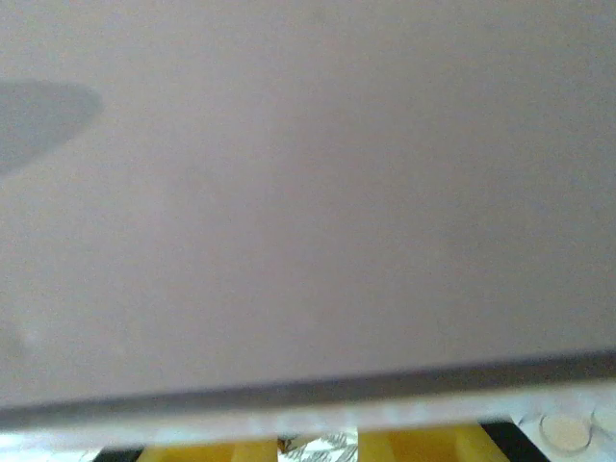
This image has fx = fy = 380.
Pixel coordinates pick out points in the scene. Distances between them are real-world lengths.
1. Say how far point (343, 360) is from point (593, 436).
They're about 70 millimeters apart.
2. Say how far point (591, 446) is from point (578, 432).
They're about 4 millimeters apart.
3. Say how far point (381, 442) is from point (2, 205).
They're about 90 millimeters apart.
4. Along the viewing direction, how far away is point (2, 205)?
I'd estimate 81 millimeters.
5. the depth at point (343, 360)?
About 76 millimeters.
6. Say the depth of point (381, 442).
Somewhere near 59 millimeters.
